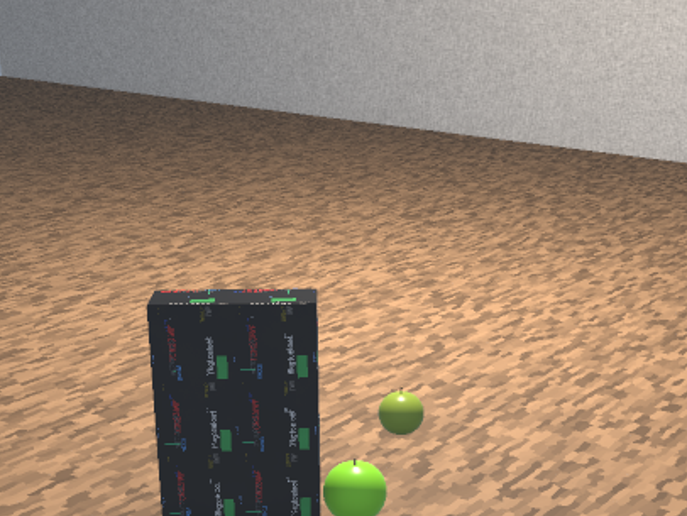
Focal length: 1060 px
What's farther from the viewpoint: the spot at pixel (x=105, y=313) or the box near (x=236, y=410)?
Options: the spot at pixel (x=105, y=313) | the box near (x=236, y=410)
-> the spot at pixel (x=105, y=313)
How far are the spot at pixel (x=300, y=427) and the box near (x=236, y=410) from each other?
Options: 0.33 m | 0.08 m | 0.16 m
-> 0.08 m
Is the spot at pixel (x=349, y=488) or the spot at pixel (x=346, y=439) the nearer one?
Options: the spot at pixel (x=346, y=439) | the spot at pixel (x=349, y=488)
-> the spot at pixel (x=349, y=488)
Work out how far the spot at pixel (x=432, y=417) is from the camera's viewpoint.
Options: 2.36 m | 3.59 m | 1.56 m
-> 1.56 m
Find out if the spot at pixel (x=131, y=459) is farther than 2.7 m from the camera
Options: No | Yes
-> No
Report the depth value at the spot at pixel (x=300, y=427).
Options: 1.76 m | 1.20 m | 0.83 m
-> 1.20 m
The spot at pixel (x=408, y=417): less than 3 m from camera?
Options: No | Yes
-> Yes
